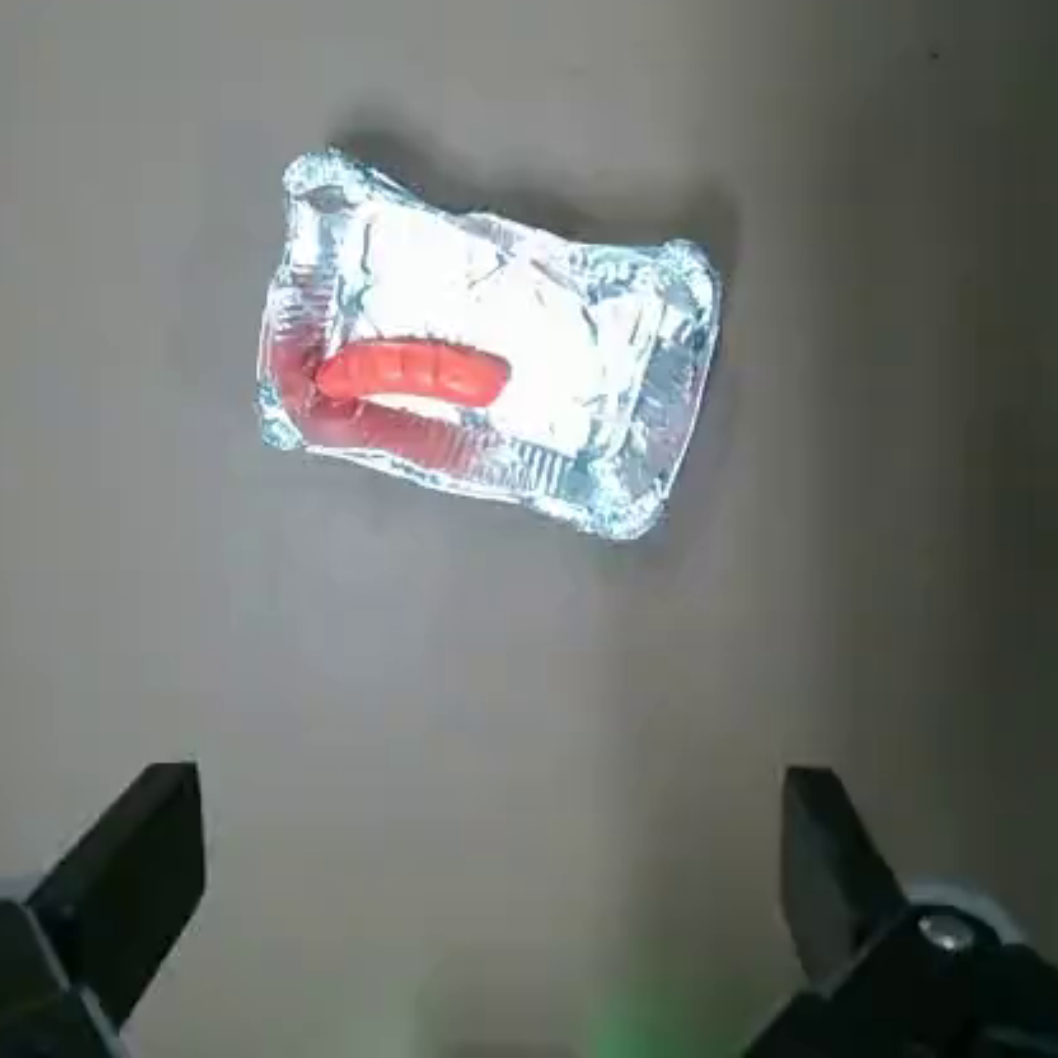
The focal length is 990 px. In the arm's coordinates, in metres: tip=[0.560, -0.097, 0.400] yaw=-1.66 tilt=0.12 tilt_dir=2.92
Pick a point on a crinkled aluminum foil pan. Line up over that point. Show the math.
Crinkled aluminum foil pan: pixel (621, 385)
Going straight down, the gripper lands at: (559, 383)
Offset right in the image ≈ 0.033 m
Offset up in the image ≈ 0.001 m
Image right, in the arm's axes = (cos(yaw), sin(yaw)) = (cos(-1.66), sin(-1.66)) = (-0.089, -0.996)
Image up, in the arm's axes = (-sin(yaw), cos(yaw)) = (0.996, -0.089)
Move = offset right · image right + offset up · image up = 0.033 · (-0.089, -0.996) + 0.001 · (0.996, -0.089) = (-0.002, -0.033) m
Goal = tip + move = (0.560, -0.097) + (-0.002, -0.033) = (0.558, -0.130) m
Length of the move = √((-0.002)² + (-0.033)²) = 0.033 m
Lined up before moving (within 0.02 m)? 0.033 ≥ 0.02, so no
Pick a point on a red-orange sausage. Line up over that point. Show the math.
Red-orange sausage: pixel (400, 380)
Going straight down, the gripper lands at: (559, 383)
Offset right in the image ≈ -0.086 m
Offset up in the image ≈ 0.002 m
Image right, in the arm's axes = (cos(yaw), sin(yaw)) = (cos(-1.66), sin(-1.66)) = (-0.089, -0.996)
Image up, in the arm's axes = (-sin(yaw), cos(yaw)) = (0.996, -0.089)
Move = offset right · image right + offset up · image up = -0.086 · (-0.089, -0.996) + 0.002 · (0.996, -0.089) = (0.010, 0.085) m
Goal = tip + move = (0.560, -0.097) + (0.010, 0.085) = (0.570, -0.012) m
Length of the move = √(0.010² + 0.085²) = 0.086 m
Lined up before moving (within 0.02 m)? 0.086 ≥ 0.02, so no
